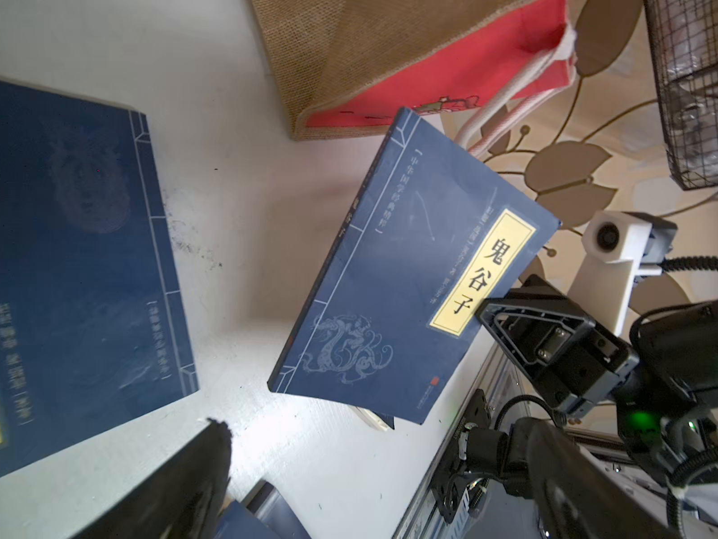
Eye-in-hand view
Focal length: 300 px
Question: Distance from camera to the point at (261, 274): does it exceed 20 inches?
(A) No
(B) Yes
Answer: A

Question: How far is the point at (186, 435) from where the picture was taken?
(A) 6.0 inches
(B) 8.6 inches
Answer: B

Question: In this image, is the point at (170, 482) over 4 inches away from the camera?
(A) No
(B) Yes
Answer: A

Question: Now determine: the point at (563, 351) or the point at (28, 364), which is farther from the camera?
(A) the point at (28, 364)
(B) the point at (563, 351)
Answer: B

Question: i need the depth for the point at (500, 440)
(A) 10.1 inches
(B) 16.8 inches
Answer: B

